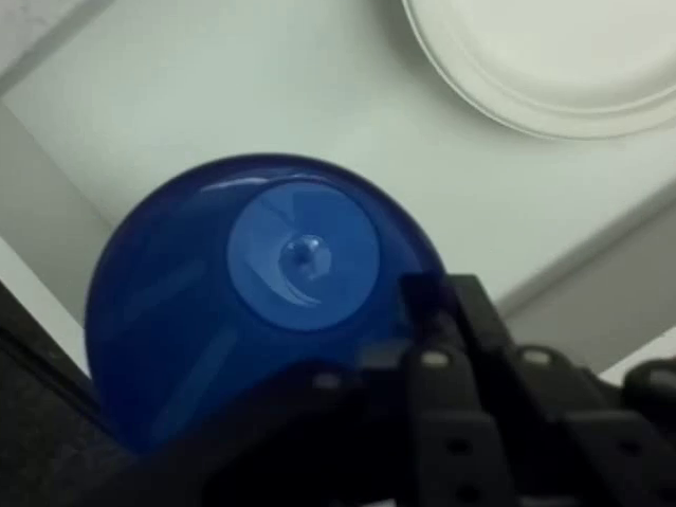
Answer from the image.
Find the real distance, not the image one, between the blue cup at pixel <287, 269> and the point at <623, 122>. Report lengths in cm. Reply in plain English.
The point at <623, 122> lies at a distance from the blue cup at pixel <287, 269> of about 23.9 centimetres.
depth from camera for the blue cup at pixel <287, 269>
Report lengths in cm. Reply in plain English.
From the viewpoint of this photo, the blue cup at pixel <287, 269> is 17.0 centimetres away.
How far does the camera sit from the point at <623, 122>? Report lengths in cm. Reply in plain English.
The point at <623, 122> appears at a camera distance of 35.4 centimetres.
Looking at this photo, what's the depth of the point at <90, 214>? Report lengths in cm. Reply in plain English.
The picture puts the point at <90, 214> at a depth of 36.7 centimetres.
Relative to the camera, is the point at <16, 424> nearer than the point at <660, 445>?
No.
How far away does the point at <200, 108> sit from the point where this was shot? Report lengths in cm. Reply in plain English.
The scene depth at the point at <200, 108> is 36.6 centimetres.
